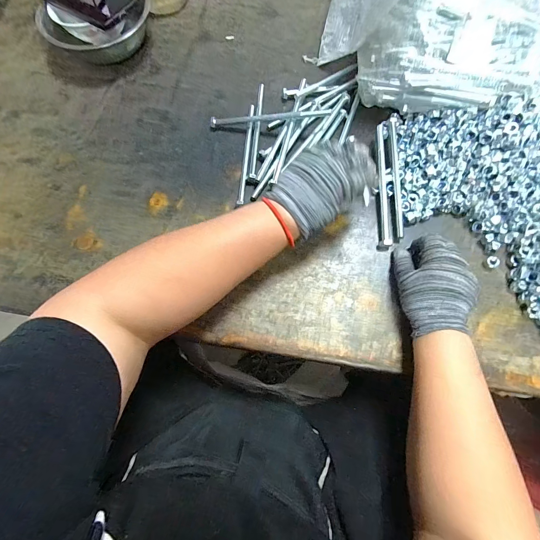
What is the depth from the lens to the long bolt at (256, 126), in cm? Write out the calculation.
Opposite edges: (261, 83), (251, 182)
True size across the view ≈ 15.8 cm
Apparent size = √((261 − 251)² + (182 − 83)²) = 100 px
Focal length ≈ 300 px
Distance = focal length × true size / apparent size = 300 × 15.8 / 100 = 47.4 cm
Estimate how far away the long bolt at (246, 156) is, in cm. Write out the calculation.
Opposite edges: (253, 104), (239, 206)
True size across the view ≈ 16.1 cm
Apparent size = √((253 − 239)² + (206 − 104)²) = 103 px
Distance = focal length × true size / apparent size = 300 × 16.1 / 103 = 46.9 cm
